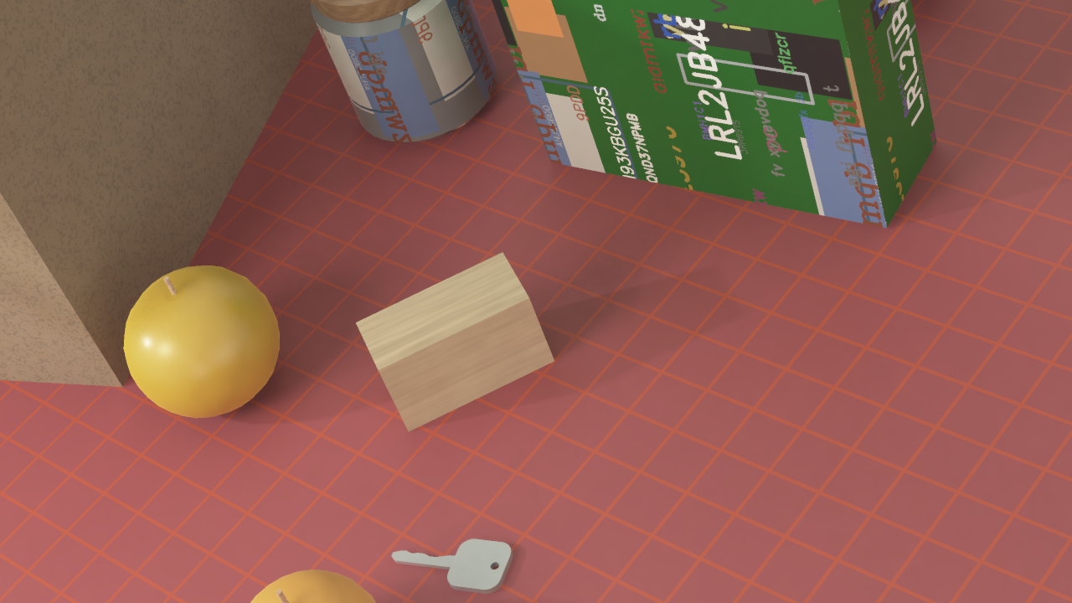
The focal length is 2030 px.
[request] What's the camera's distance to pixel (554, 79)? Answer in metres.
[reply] Looks like 1.007 m.
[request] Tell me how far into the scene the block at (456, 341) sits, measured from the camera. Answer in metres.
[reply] It's roughly 0.931 m from the lens.
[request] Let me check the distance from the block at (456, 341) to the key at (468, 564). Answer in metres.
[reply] Best guess: 0.107 m.
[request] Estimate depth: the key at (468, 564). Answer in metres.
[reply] Around 0.886 m.
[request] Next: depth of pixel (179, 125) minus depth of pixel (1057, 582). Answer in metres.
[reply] Pixel (179, 125) is farther by 0.272 m.
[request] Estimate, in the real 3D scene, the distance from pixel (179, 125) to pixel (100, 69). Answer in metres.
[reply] Close to 0.075 m.
